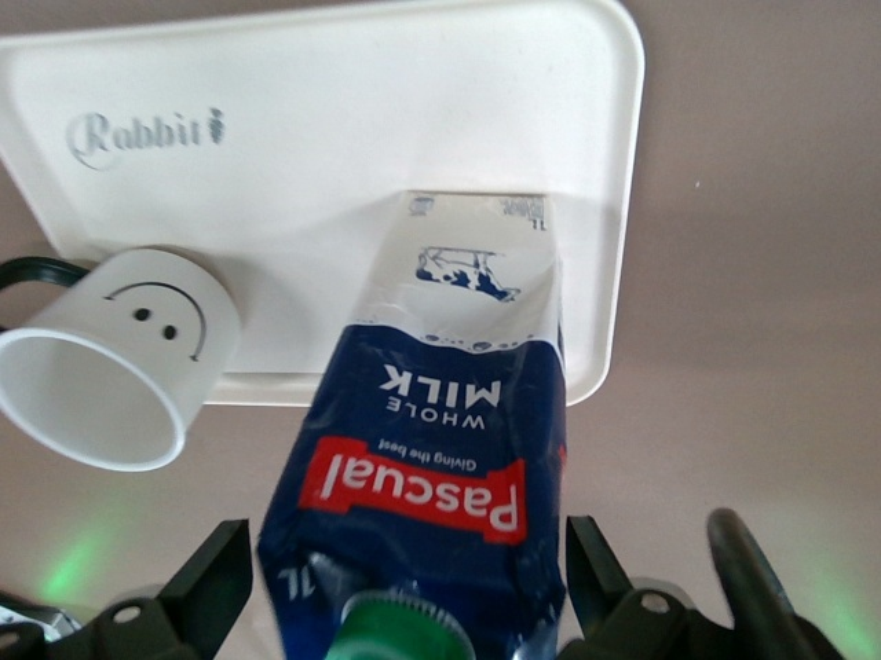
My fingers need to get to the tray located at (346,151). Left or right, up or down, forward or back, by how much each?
To bring the fingertips to the tray located at (346,151), the gripper must move 35 mm to the left, 135 mm up and 109 mm forward.

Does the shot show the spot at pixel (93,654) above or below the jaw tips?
In the shot, the spot at pixel (93,654) is below the jaw tips.

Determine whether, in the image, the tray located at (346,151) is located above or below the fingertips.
In the image, the tray located at (346,151) is above the fingertips.

